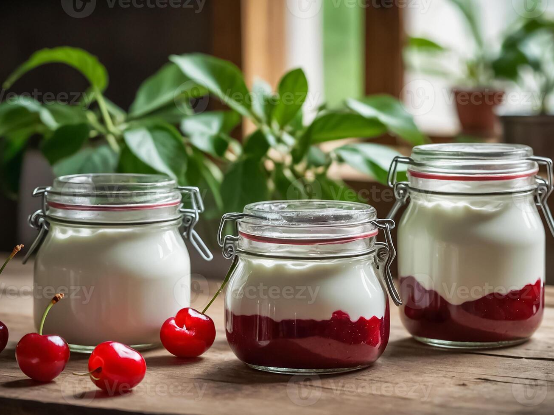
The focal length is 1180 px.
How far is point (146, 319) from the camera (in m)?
0.607
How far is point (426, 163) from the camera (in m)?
0.614
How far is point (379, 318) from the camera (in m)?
0.572
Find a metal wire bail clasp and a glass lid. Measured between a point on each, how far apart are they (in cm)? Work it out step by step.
Metal wire bail clasp: at (387, 257), depth ≈ 59.6 cm
Glass lid: at (307, 222), depth ≈ 56.3 cm
Gap across the image ≈ 4.5 cm
Depth gap = 59.6 − 56.3 = 3.3 cm
Straight-line distance = √(gap across the image² + depth gap²) = √(4.5² + 3.3²) = 5.6 cm
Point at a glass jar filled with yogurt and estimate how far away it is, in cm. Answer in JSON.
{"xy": [473, 243], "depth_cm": 59.8}
